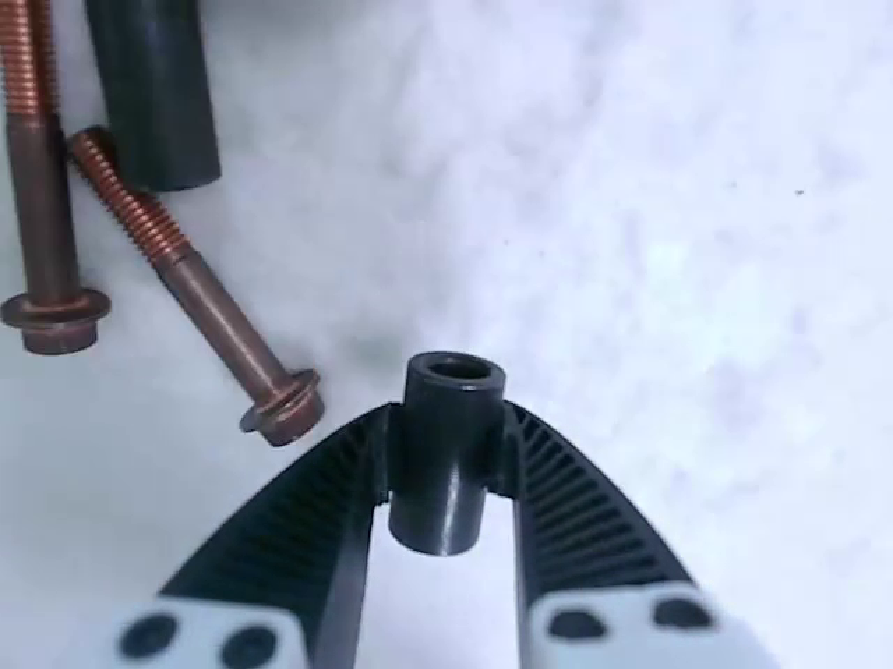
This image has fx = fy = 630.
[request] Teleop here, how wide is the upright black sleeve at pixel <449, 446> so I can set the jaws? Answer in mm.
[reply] 22
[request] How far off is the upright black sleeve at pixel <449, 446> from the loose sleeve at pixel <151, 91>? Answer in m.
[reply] 0.079
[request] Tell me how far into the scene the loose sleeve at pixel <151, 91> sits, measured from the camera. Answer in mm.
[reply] 105
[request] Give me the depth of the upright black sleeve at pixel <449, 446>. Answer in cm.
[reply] 11.6
